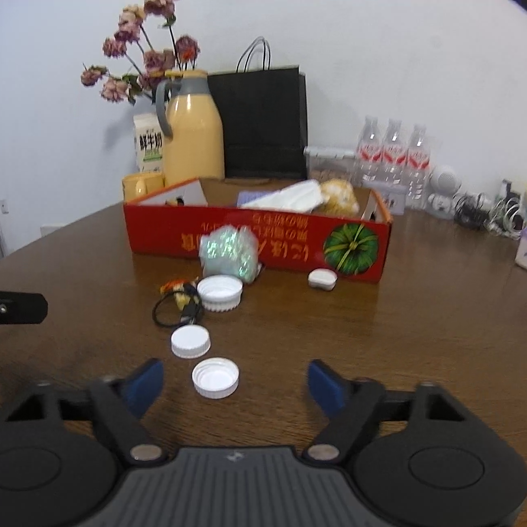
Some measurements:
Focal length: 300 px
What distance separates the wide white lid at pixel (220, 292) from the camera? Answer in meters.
Approximately 0.27 meters
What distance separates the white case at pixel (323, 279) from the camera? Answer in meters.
Approximately 0.29 meters
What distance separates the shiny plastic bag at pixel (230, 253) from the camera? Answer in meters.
Approximately 0.29 meters
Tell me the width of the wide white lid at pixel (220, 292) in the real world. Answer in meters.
Approximately 0.04 meters
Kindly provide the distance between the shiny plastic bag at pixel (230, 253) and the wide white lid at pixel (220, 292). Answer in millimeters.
Approximately 43 millimeters
